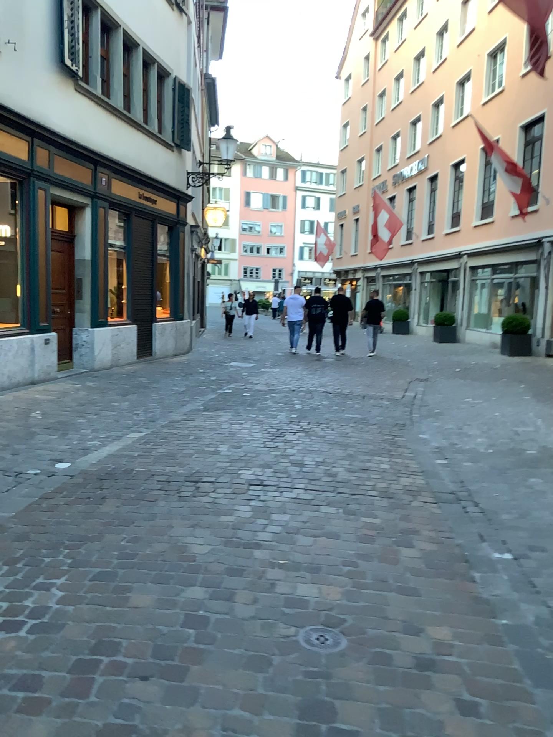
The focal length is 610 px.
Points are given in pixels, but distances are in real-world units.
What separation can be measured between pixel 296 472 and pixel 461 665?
237 cm

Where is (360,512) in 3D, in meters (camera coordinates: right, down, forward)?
(0.51, 0.92, 3.71)

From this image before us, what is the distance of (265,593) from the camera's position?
264cm

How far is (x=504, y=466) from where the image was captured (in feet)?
16.1

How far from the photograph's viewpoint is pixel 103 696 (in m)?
1.91

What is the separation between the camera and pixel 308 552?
10.1ft

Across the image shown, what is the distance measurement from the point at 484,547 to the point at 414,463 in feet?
5.24

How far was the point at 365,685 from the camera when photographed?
6.69 feet

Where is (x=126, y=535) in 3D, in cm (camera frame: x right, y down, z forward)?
(-78, 92, 322)

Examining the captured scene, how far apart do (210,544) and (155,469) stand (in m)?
1.44

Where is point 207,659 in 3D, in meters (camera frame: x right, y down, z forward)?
(-0.24, 1.04, 2.13)

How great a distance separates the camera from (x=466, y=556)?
3.18 m

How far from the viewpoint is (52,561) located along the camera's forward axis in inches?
114

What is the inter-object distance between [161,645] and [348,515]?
66.1 inches

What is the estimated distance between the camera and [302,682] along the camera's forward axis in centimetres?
202

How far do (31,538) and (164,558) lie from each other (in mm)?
782

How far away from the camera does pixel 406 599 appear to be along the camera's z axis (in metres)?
2.68
